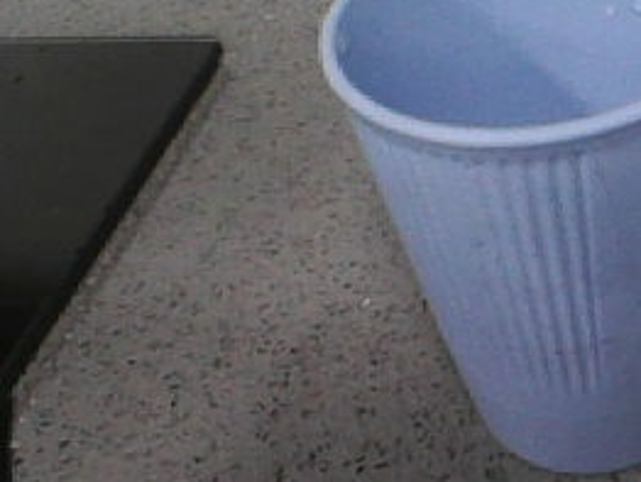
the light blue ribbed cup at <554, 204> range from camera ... 0.196 meters
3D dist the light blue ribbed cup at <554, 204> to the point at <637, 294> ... 0.032 meters
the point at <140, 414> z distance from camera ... 0.315 meters
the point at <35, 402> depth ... 0.329 meters
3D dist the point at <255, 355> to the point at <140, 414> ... 0.032 meters
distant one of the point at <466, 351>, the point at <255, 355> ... the point at <255, 355>
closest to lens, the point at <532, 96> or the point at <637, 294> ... the point at <637, 294>
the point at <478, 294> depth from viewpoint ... 0.223 meters
